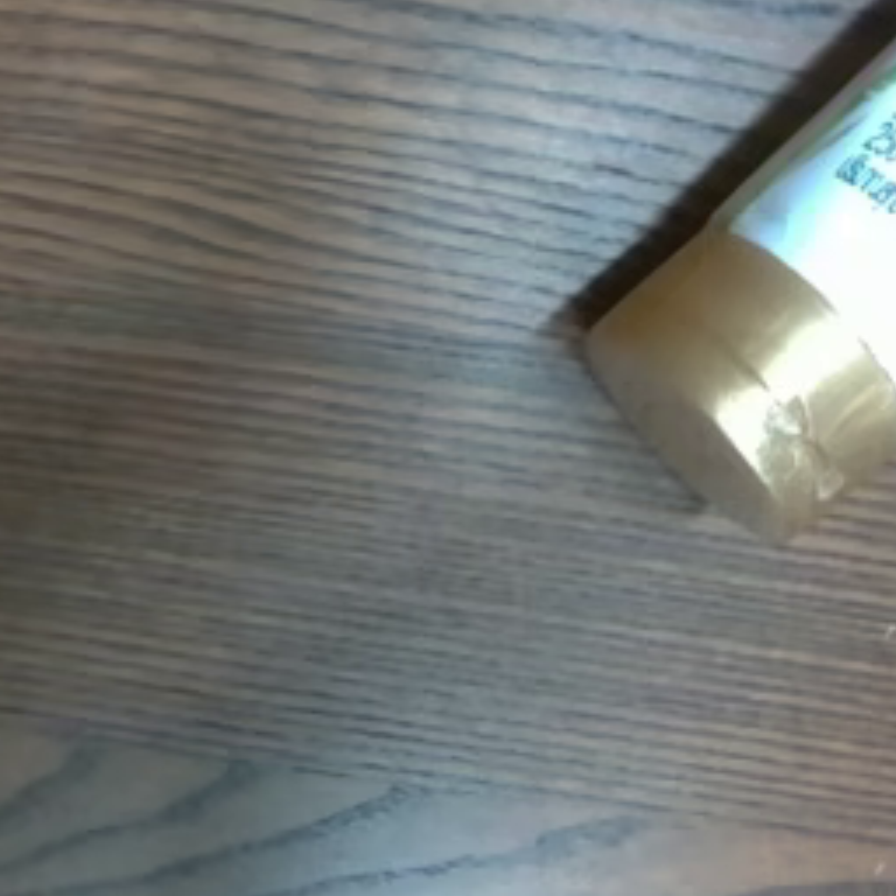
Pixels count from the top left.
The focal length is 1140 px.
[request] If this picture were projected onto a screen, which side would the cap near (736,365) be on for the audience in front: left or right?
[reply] right
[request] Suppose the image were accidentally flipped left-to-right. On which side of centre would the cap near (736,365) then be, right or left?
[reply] left
